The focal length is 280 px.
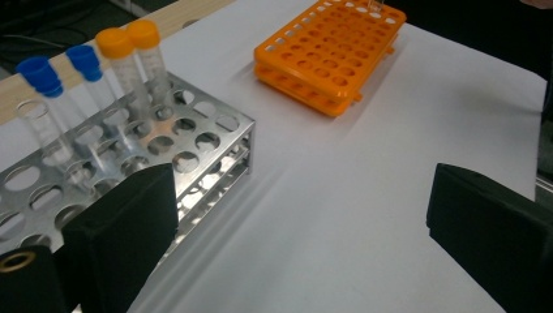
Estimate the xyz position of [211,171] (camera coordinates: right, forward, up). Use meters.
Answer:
(-0.051, 0.230, -0.012)

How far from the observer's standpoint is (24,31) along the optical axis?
140.7 cm

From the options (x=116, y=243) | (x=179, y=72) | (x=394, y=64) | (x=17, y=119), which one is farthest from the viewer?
(x=394, y=64)

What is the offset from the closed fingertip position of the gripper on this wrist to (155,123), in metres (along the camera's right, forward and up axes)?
(-0.102, 0.103, 0.032)

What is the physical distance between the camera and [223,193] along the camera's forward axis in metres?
0.253

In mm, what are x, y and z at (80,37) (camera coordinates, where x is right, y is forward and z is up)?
(-1004, 1440, 613)

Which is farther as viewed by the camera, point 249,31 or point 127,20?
point 127,20

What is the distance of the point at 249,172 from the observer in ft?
0.926

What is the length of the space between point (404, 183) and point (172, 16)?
0.446 m

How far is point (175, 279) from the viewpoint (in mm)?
220

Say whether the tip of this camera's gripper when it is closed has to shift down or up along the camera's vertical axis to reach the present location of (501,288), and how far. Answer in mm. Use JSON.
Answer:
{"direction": "down", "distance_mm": 26}

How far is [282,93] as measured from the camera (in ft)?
1.187

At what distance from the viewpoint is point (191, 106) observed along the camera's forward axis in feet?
0.752

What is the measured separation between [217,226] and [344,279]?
11.8 cm

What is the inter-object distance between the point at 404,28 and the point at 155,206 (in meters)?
0.550

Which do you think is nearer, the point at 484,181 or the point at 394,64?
the point at 484,181

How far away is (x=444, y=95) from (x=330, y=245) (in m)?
0.290

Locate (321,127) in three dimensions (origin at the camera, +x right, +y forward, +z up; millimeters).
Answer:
(55, 335, 34)

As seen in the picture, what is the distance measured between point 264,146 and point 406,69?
0.268 meters

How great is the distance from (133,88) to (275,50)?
0.596 feet

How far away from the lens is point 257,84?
0.366 m

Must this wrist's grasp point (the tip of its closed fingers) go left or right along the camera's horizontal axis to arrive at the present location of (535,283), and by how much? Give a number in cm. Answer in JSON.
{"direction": "right", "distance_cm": 4.5}

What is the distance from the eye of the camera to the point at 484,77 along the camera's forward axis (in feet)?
1.426

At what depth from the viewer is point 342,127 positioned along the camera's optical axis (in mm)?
339

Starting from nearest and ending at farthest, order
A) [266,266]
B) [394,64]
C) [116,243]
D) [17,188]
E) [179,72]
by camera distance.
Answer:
[116,243] < [17,188] < [266,266] < [179,72] < [394,64]

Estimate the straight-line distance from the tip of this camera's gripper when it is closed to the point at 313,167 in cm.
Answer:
18.9

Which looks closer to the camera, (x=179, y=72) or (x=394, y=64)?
(x=179, y=72)
